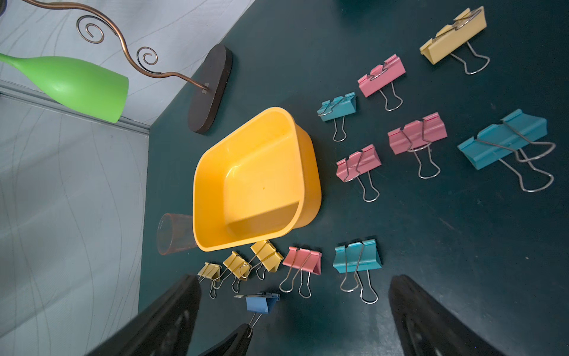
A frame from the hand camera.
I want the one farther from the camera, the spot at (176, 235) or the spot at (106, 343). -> The spot at (176, 235) is further.
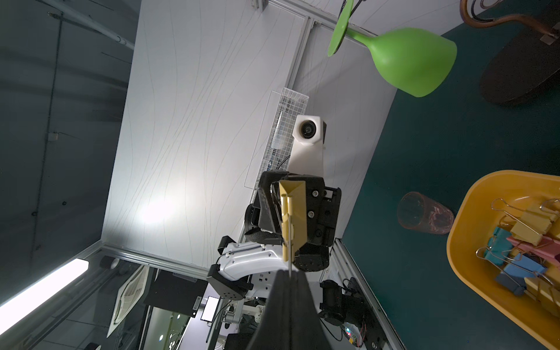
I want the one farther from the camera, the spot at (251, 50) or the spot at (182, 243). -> The spot at (182, 243) is further.
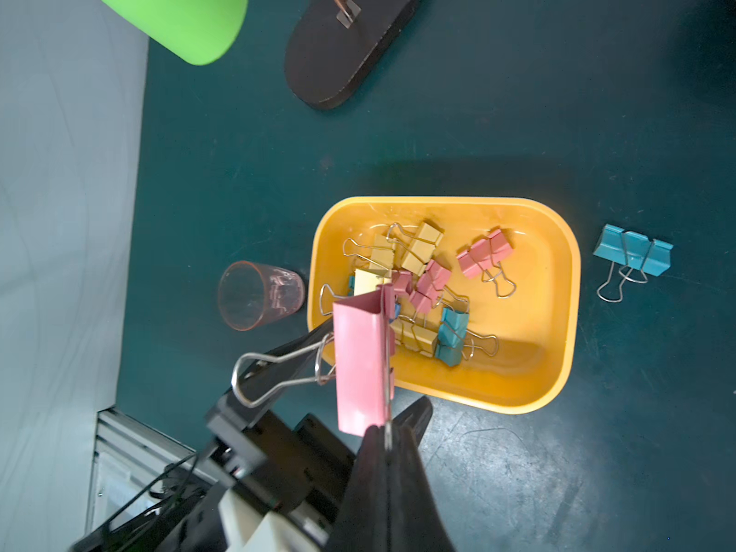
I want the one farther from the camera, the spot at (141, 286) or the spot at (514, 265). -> The spot at (141, 286) is further.
